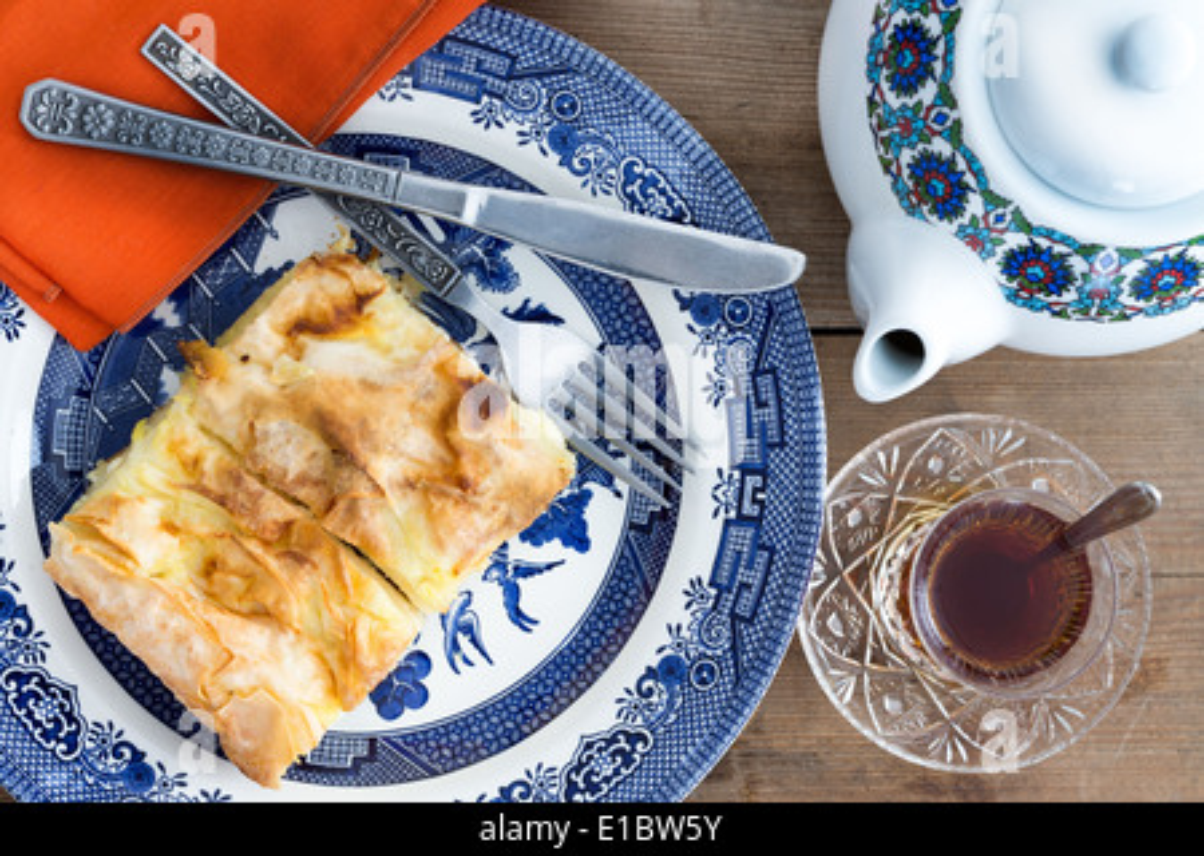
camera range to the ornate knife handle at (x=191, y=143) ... 48.1 centimetres
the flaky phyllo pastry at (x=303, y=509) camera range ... 48.3 centimetres
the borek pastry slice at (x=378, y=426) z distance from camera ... 47.6 centimetres
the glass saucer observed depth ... 51.8 centimetres
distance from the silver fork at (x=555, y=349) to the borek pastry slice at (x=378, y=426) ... 6.4 centimetres
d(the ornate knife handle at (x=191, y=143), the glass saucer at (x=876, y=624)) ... 24.8 centimetres
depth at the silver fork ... 51.0 centimetres
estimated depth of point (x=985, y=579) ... 51.7 centimetres
